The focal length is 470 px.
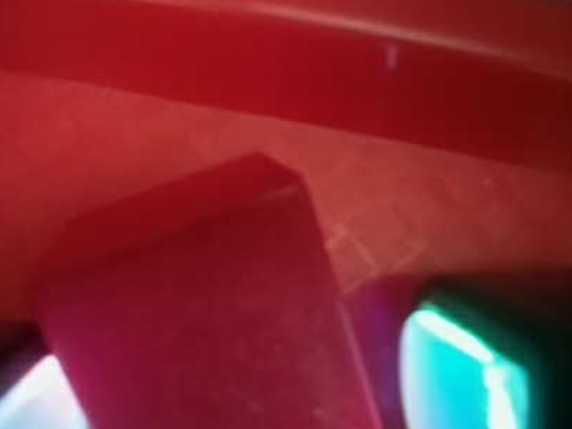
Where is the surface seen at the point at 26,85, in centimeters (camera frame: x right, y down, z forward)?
(-4.5, -2.2, 7.5)

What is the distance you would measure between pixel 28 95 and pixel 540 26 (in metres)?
0.08

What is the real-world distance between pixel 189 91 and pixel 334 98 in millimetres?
24

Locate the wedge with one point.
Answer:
(209,333)

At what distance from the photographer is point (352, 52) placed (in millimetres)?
69

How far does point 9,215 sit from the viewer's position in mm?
73

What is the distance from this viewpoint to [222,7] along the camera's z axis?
6.6 centimetres

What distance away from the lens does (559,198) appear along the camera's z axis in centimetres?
8.1

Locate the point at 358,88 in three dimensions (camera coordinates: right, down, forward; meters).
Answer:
(0.011, -0.020, 0.073)

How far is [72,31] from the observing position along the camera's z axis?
70 millimetres

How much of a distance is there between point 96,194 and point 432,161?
0.06 m

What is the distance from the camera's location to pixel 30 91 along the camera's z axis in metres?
0.07

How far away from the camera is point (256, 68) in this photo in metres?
0.07

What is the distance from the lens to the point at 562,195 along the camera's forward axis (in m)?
0.08
